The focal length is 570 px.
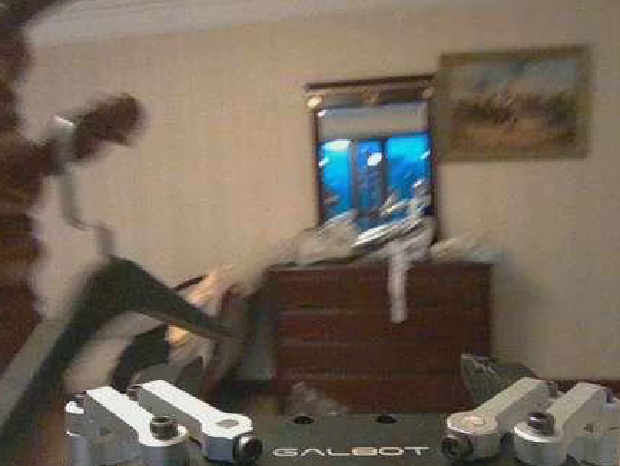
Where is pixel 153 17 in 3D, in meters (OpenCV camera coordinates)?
(-0.969, -1.336, 3.491)

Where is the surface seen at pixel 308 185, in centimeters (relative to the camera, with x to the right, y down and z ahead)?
(-0.8, -28.9, 344.5)

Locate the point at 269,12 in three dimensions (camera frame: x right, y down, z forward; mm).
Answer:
(-240, -1326, 3388)

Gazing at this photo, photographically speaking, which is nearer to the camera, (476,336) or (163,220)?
(476,336)

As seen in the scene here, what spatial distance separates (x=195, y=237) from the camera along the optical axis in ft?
11.736

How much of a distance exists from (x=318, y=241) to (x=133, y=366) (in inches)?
45.96

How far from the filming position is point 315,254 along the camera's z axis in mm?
3033

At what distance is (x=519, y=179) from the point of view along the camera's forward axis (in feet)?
10.750

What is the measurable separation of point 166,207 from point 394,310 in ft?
5.271

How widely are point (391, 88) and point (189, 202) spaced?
1.419 meters

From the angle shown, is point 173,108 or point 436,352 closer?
point 436,352

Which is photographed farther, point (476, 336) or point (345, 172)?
point (345, 172)

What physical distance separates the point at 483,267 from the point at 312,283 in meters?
0.872

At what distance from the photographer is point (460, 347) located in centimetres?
290.1

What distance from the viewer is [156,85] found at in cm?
352.4

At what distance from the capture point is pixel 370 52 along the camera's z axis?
3326 millimetres

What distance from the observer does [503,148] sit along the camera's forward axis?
3269 mm

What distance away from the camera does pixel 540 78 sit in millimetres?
3205

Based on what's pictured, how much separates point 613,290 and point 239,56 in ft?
8.529

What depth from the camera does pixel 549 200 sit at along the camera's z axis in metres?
3.264

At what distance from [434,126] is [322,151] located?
0.667m
